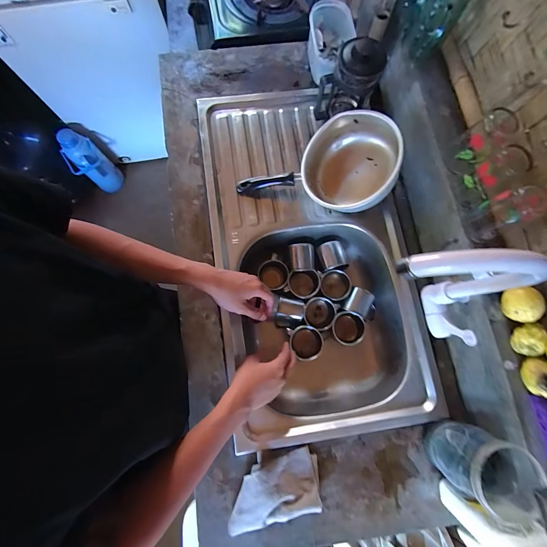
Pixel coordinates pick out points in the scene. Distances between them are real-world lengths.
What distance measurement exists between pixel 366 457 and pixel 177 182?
0.67 metres

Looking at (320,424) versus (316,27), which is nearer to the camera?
(320,424)

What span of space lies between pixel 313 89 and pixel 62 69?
0.98 metres

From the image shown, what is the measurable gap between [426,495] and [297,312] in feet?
1.33

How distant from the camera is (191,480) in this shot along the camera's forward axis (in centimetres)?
41.6

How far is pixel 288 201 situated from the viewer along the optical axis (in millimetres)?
688

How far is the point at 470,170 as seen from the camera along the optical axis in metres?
0.52

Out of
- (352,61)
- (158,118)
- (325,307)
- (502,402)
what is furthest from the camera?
(158,118)

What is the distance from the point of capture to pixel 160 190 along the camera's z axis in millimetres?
1619

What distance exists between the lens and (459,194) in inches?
21.02

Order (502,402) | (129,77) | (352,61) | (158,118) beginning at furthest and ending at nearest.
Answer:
(158,118)
(129,77)
(352,61)
(502,402)

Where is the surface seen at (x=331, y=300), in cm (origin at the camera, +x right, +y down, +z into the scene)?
(13.2, 6.1, 66.9)

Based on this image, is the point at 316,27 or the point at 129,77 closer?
the point at 316,27

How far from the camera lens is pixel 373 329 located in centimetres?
69.8

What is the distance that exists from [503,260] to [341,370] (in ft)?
1.57

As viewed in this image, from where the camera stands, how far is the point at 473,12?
530 mm

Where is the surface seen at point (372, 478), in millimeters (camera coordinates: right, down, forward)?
(181, 373, 539)

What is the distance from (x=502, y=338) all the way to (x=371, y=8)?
66.5cm

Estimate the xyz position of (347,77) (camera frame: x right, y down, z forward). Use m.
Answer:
(0.135, -0.360, 0.543)

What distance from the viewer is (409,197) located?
0.65m

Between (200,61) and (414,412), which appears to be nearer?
(414,412)

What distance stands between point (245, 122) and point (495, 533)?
2.810 ft

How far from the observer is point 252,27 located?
798mm
